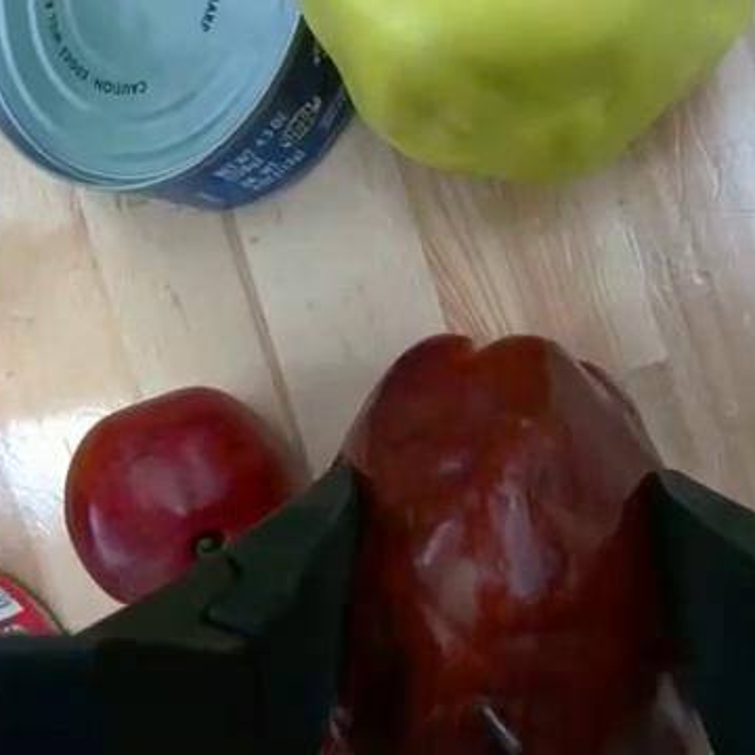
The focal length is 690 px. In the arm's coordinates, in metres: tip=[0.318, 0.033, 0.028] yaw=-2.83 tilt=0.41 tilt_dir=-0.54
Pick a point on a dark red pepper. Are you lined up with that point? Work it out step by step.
Dark red pepper: at (506, 621)
Spot straight below the gripper: (505, 497)
Error right in the image ≈ 0.005 m
Error up in the image ≈ -0.009 m
Image right, in the arm's axes = (cos(yaw), sin(yaw)) = (cos(-2.83), sin(-2.83)) = (-0.952, -0.307)
Image up, in the arm's axes = (-sin(yaw), cos(yaw)) = (0.307, -0.952)
Move = error right · image right + error up · image up = 0.005 · (-0.952, -0.307) + (-0.009) · (0.307, -0.952) = (-0.008, 0.007) m
Goal = tip + move = (0.318, 0.033) + (-0.008, 0.007) = (0.310, 0.040) m
Distance to move = √((-0.008)² + 0.007²) = 0.011 m
Lined up (within 0.02 m)? 0.011 < 0.02, so yes
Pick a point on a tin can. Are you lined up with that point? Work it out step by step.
Tin can: at (170, 101)
Spot straight below the gripper: (505, 497)
Error right in the image ≈ -0.071 m
Error up in the image ≈ 0.073 m
Image right, in the arm's axes = (cos(yaw), sin(yaw)) = (cos(-2.83), sin(-2.83)) = (-0.952, -0.307)
Image up, in the arm's axes = (-sin(yaw), cos(yaw)) = (0.307, -0.952)
Move = error right · image right + error up · image up = -0.071 · (-0.952, -0.307) + 0.073 · (0.307, -0.952) = (0.090, -0.048) m
Goal = tip + move = (0.318, 0.033) + (0.090, -0.048) = (0.408, -0.015) m
Distance to move = √(0.090² + (-0.048)²) = 0.102 m
Lined up (within 0.02 m)? 0.102 ≥ 0.02, so no
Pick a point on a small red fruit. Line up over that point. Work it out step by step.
Small red fruit: at (179, 475)
Spot straight below the gripper: (505, 497)
Error right in the image ≈ -0.066 m
Error up in the image ≈ -0.002 m
Image right, in the arm's axes = (cos(yaw), sin(yaw)) = (cos(-2.83), sin(-2.83)) = (-0.952, -0.307)
Image up, in the arm's axes = (-sin(yaw), cos(yaw)) = (0.307, -0.952)
Move = error right · image right + error up · image up = -0.066 · (-0.952, -0.307) + (-0.002) · (0.307, -0.952) = (0.062, 0.022) m
Goal = tip + move = (0.318, 0.033) + (0.062, 0.022) = (0.380, 0.055) m
Distance to move = √(0.062² + 0.022²) = 0.066 m
Lined up to begin with (within 0.02 m)? 0.066 ≥ 0.02, so no
